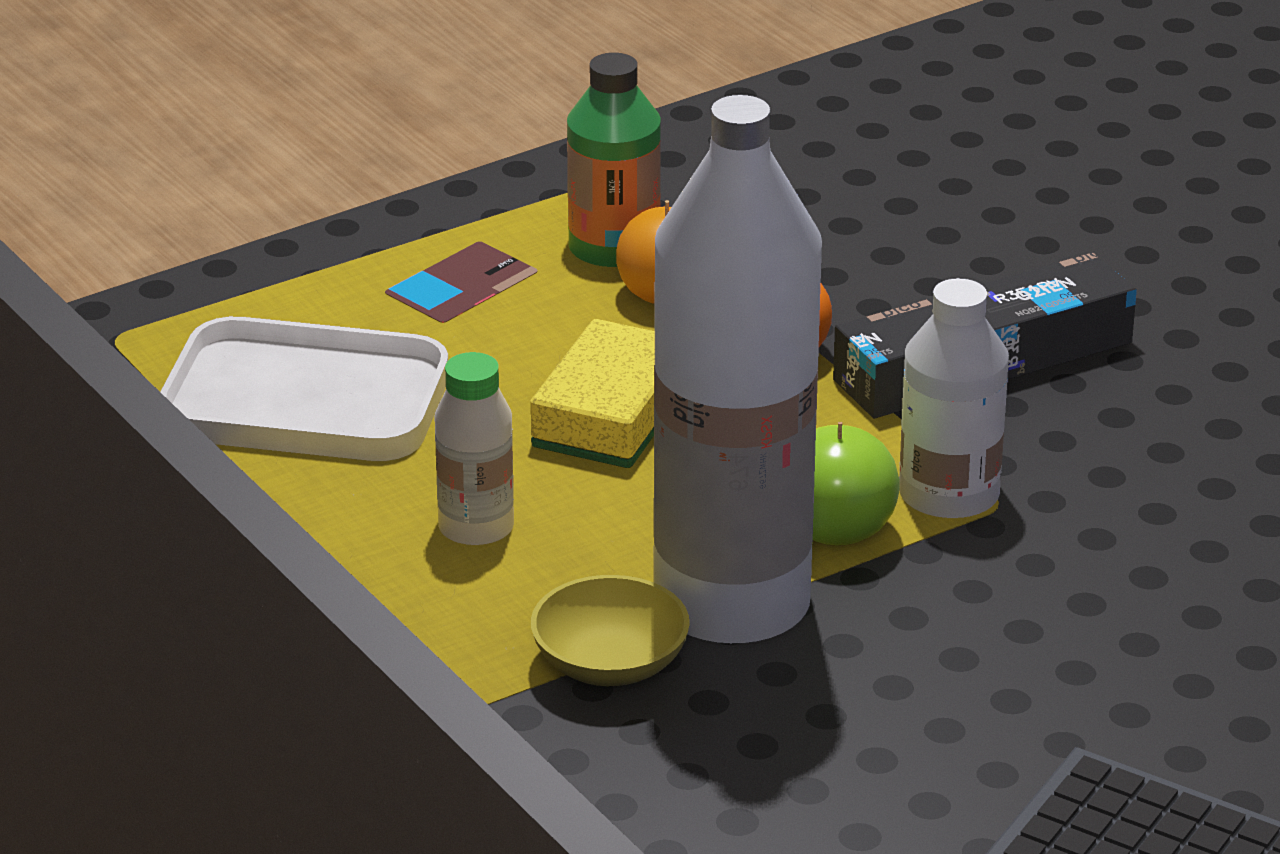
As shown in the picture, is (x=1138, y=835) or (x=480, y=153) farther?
(x=480, y=153)

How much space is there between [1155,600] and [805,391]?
0.25 m

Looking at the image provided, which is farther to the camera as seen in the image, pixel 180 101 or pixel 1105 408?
pixel 180 101

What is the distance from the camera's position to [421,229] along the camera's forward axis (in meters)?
2.48

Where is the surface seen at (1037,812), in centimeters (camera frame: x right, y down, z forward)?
(20.4, 19.8, 196.6)

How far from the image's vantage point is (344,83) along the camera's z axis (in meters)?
4.02

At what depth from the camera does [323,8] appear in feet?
13.64

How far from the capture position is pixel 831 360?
2.35 meters

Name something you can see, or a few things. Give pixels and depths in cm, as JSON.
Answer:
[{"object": "bowl", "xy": [610, 629], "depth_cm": 211.4}, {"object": "bottle", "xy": [953, 407], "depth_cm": 216.9}]

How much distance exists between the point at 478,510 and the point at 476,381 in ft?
0.27

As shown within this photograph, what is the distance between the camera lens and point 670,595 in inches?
82.76

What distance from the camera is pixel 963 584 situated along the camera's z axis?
2.16 m

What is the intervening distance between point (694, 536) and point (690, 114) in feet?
1.96

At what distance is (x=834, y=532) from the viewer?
85.02 inches

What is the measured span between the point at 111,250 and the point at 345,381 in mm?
1457

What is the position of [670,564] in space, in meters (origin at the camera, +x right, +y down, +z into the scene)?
(0.017, 0.075, 2.102)

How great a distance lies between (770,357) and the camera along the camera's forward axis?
6.598ft

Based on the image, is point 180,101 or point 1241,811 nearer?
point 1241,811
